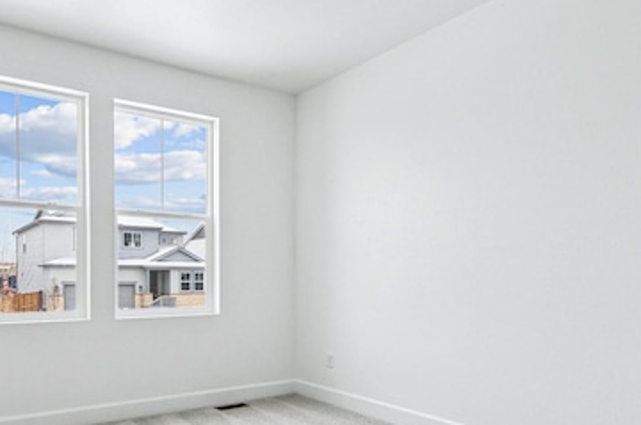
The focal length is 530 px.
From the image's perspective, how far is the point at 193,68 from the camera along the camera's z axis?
4.38 metres

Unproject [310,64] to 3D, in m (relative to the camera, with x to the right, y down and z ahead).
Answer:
(-0.10, -1.15, 4.42)

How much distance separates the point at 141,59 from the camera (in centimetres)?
415

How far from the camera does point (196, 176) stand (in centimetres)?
449

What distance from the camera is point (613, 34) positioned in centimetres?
298

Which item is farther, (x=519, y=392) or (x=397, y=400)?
(x=397, y=400)

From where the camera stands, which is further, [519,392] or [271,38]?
[271,38]

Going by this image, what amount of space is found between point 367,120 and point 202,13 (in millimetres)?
1494

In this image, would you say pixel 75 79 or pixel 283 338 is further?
pixel 283 338

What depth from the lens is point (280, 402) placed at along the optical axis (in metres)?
4.35

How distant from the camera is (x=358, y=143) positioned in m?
4.40

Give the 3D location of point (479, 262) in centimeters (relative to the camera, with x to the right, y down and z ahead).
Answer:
(98, 33, 345)

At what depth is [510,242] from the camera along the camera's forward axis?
3.30m

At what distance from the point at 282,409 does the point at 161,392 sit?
3.19 feet

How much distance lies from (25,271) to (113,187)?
2.82 ft

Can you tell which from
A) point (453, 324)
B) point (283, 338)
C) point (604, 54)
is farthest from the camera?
point (283, 338)

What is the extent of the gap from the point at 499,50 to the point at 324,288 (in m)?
2.21

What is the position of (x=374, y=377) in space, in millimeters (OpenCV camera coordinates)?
(406, 1276, 4038)

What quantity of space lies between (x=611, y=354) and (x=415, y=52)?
234 centimetres

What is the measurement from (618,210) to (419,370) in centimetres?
161

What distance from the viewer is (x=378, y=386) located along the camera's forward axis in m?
4.00

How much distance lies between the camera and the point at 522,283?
10.5 feet

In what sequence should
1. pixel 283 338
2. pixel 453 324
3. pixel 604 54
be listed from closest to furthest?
pixel 604 54 < pixel 453 324 < pixel 283 338
